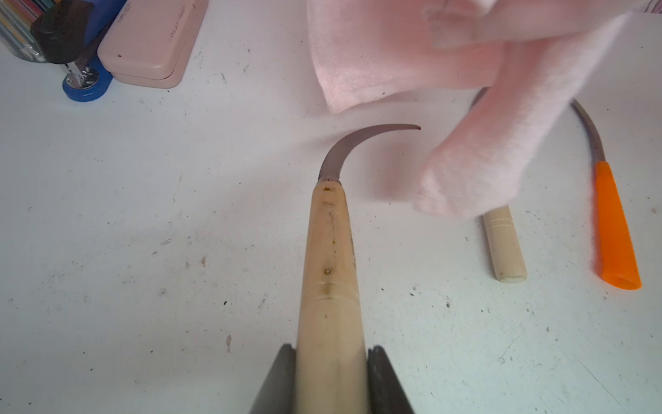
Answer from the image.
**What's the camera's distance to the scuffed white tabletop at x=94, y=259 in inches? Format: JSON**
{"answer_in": 8.6}

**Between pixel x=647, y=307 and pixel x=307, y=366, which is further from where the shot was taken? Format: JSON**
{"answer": "pixel x=647, y=307"}

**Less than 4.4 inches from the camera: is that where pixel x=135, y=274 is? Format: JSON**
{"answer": false}

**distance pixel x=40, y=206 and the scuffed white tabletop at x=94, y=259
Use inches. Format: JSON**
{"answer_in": 2.7}

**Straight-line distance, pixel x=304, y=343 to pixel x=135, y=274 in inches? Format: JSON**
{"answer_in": 7.6}

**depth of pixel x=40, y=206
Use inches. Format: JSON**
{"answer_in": 9.0}

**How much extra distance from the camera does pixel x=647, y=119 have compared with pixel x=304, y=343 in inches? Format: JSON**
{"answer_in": 12.3}

